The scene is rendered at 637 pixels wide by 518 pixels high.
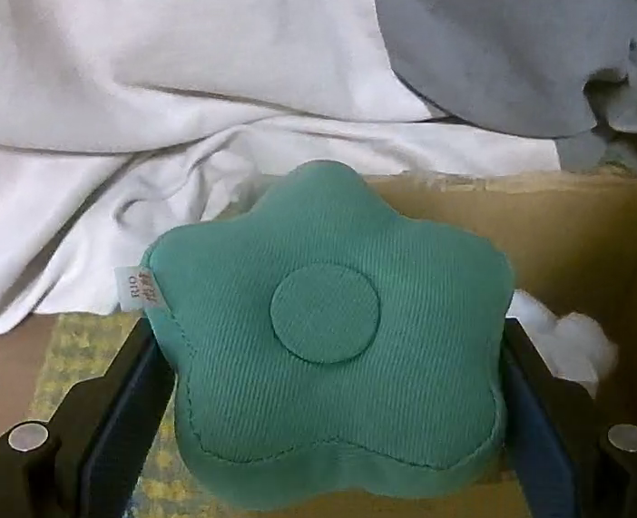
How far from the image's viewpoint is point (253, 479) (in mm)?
93

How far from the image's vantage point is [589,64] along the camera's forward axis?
1.138 ft

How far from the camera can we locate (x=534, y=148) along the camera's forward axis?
18.10 inches

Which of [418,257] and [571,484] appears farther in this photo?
[418,257]

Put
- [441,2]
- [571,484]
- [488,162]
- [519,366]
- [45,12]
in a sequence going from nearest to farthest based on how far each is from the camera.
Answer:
1. [571,484]
2. [519,366]
3. [45,12]
4. [441,2]
5. [488,162]

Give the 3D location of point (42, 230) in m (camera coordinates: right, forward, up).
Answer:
(-0.196, 0.364, 0.015)

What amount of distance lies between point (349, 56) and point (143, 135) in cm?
16.8

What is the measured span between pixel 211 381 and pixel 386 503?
0.326ft

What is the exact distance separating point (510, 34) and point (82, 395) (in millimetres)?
368

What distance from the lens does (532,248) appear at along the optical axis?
28.7 centimetres

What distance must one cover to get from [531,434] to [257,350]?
51 mm

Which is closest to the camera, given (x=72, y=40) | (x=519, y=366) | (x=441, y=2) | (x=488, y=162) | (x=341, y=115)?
(x=519, y=366)

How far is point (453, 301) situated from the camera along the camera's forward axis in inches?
4.16

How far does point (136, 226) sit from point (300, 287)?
326 mm

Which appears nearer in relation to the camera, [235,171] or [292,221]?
[292,221]

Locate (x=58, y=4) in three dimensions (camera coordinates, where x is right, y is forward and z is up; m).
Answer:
(-0.167, 0.300, 0.155)

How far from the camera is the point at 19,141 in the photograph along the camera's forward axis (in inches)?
12.25

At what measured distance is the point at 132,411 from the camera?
9.1 centimetres

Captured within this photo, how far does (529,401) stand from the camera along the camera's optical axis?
89mm

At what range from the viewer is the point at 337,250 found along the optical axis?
0.111 meters

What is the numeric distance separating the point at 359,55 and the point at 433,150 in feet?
0.321

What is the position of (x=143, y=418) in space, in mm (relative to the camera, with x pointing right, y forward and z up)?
(-31, 96, -30)

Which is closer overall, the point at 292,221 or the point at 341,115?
the point at 292,221
